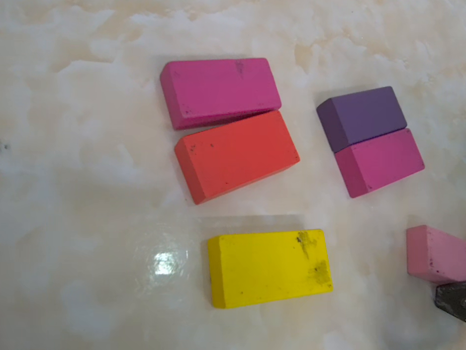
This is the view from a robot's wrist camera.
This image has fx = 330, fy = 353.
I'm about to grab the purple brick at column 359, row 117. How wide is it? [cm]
2.9 cm wide.

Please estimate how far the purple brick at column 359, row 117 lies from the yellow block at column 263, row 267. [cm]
approx 11.2 cm

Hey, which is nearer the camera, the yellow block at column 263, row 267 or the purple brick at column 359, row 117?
The yellow block, by the look of it.

